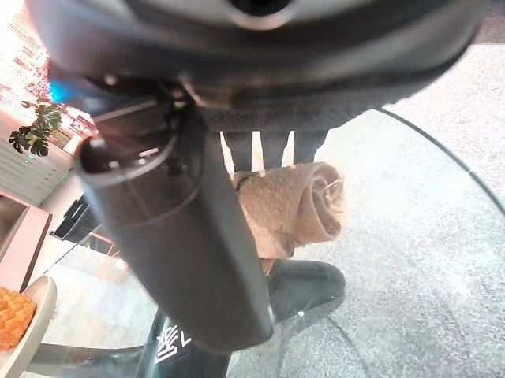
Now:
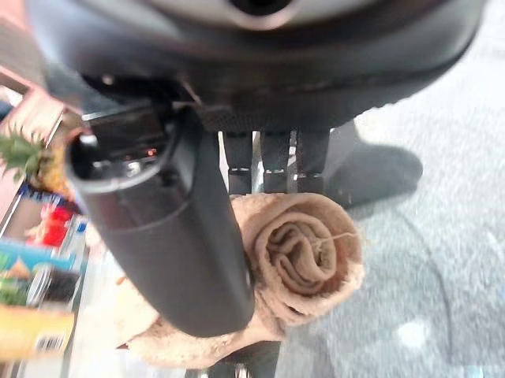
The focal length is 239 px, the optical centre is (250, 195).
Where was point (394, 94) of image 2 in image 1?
on the gripper
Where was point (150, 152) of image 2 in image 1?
moved
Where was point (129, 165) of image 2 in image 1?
moved
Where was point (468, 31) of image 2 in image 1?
on the gripper
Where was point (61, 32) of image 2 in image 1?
on the gripper
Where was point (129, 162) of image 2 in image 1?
moved
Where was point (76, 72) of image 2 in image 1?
on the gripper
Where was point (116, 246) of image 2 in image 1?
on the gripper
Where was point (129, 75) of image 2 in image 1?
on the gripper
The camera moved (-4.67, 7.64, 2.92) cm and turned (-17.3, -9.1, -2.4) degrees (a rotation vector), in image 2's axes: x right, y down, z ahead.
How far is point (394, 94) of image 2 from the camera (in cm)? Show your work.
Same point in image 1: it moves with the camera, so can't triangulate
Estimated depth: about 5.9 cm
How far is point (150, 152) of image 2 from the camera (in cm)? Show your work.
Same point in image 1: it moved, so can't triangulate
Estimated depth: about 5.8 cm
